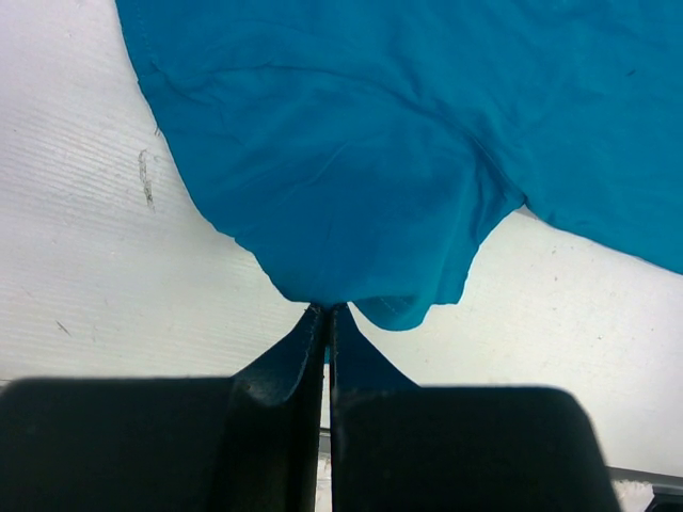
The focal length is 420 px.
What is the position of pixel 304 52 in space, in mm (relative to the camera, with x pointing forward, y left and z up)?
(186, 20, 93)

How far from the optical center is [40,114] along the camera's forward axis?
16.9 cm

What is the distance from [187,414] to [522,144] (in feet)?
0.779

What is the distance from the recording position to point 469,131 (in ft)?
0.720

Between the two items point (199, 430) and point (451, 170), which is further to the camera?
point (451, 170)

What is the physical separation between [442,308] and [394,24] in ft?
0.521

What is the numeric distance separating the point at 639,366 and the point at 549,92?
0.784 feet

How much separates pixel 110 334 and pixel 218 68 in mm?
140

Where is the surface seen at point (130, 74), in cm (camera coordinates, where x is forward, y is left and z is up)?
(17.2, 9.1, 7.8)

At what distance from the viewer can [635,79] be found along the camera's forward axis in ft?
0.766

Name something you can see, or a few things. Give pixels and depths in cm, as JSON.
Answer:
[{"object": "cloth", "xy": [352, 160], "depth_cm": 20.9}]

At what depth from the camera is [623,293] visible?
0.967 feet

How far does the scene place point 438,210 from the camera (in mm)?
221

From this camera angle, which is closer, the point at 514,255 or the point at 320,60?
the point at 320,60

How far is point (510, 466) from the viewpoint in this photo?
1.20 inches

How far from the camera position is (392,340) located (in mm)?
256

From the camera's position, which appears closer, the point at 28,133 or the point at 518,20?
the point at 28,133

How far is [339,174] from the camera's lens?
8.22 inches
